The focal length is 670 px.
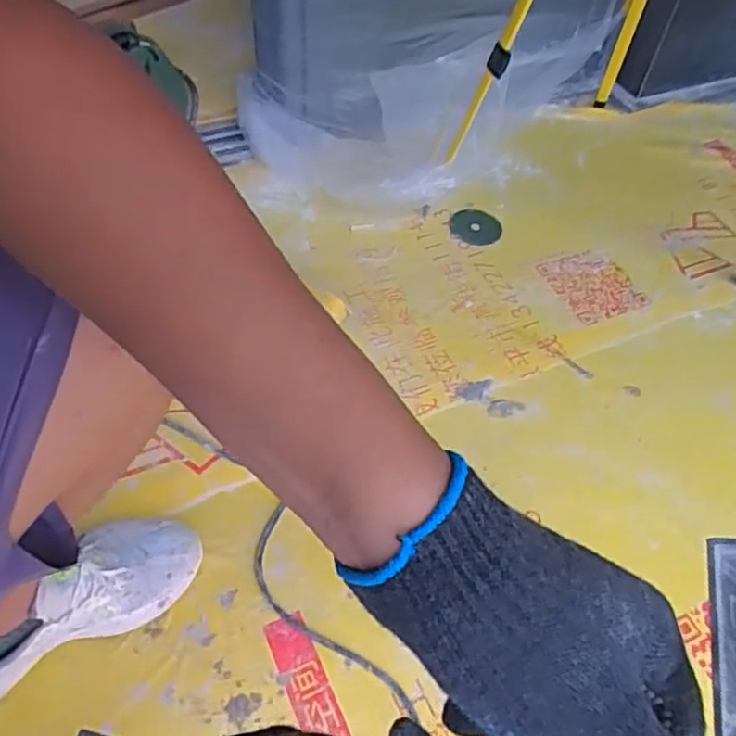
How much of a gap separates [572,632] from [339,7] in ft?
3.39

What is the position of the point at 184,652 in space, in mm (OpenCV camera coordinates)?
(-195, 301, 707)

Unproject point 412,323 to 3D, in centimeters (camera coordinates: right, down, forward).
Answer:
(6.6, -6.6, 99.7)

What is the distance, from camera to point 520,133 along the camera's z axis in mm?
1270

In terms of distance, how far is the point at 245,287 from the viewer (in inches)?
9.16

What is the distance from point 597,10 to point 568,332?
0.66m

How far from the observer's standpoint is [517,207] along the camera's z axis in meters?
1.16

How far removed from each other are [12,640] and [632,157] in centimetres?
120.3

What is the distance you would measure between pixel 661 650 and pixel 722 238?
1.06 meters

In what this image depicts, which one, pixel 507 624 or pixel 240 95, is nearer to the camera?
pixel 507 624

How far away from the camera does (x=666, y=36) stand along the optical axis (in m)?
1.25

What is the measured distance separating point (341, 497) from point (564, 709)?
0.09m

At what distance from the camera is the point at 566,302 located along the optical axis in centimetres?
102.6

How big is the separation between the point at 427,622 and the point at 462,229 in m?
0.98

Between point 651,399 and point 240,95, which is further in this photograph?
point 240,95

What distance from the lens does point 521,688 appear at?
18.9 centimetres

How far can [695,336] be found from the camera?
0.99 meters

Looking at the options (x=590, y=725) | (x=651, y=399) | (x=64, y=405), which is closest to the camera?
(x=590, y=725)

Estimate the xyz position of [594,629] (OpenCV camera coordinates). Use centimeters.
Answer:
(6.7, 7.7, 19.7)

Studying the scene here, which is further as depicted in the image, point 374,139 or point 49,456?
point 374,139

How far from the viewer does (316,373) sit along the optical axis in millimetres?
220

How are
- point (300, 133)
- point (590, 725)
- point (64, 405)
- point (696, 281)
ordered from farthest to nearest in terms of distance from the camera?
point (300, 133) → point (696, 281) → point (64, 405) → point (590, 725)

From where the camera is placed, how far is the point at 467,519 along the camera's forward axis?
0.671 feet
